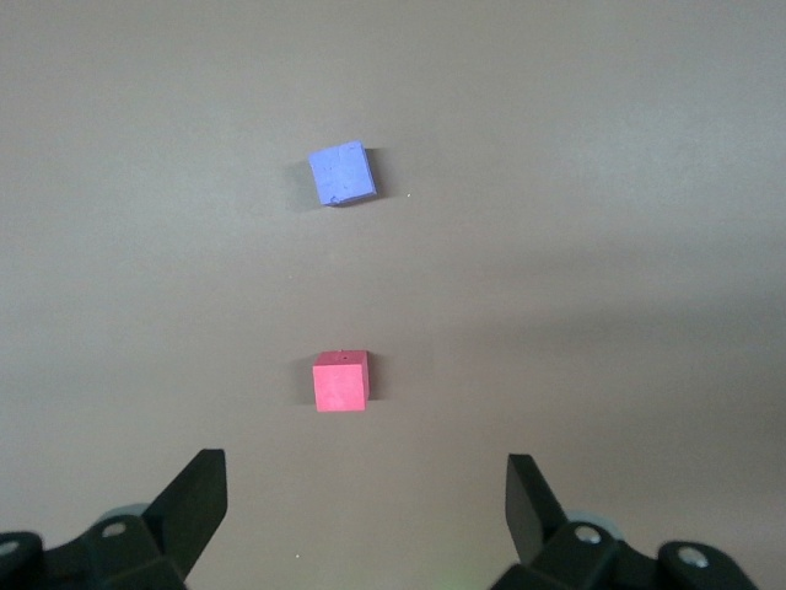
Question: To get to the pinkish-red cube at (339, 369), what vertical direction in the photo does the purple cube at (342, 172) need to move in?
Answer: down

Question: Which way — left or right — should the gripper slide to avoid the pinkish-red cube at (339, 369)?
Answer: right

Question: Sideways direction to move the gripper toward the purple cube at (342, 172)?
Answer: left

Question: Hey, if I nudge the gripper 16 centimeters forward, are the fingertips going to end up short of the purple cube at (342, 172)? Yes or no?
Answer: yes

